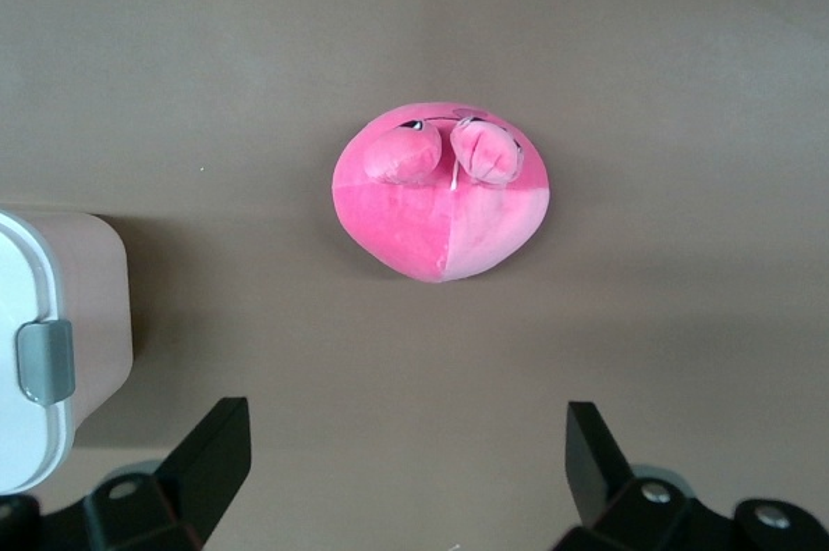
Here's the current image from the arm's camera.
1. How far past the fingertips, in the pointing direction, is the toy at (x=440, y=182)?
9.7in.
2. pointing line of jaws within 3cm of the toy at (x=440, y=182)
No.
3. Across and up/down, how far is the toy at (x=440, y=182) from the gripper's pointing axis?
Right: 0.3in / up: 2.3in.
